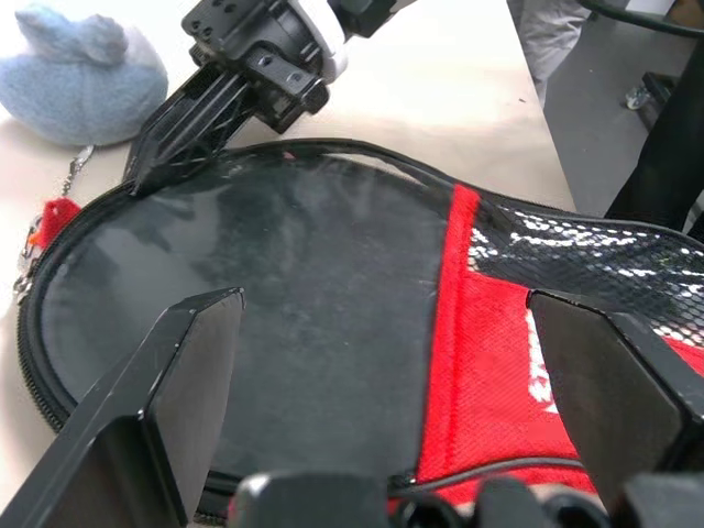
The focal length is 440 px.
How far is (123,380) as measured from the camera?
0.062 meters

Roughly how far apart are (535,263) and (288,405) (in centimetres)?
12.7

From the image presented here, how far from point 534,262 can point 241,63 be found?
159mm

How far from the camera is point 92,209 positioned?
0.196 meters

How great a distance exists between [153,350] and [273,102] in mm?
159

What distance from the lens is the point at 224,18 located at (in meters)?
0.191

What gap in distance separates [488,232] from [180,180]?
0.153 metres

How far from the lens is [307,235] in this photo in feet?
0.697

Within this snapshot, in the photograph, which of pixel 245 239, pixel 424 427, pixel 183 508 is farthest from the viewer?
pixel 245 239

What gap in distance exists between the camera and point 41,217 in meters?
0.202

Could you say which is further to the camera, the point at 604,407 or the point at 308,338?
the point at 308,338

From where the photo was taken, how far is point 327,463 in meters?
0.151

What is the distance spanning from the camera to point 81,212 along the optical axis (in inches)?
7.63

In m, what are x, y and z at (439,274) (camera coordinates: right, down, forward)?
(0.041, 0.003, 0.200)

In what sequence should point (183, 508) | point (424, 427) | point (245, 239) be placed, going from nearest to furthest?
1. point (183, 508)
2. point (424, 427)
3. point (245, 239)

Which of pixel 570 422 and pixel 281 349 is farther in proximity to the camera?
pixel 281 349

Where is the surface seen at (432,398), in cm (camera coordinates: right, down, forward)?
(3.1, 4.9, 16.2)

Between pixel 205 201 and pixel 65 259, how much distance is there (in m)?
0.065

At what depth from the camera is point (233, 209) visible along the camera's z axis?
21.3cm

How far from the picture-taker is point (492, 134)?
0.304m

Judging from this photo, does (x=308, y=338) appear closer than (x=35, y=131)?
Yes

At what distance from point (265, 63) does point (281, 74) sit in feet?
0.036

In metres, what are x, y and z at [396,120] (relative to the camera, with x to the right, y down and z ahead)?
(0.032, -0.102, 0.301)
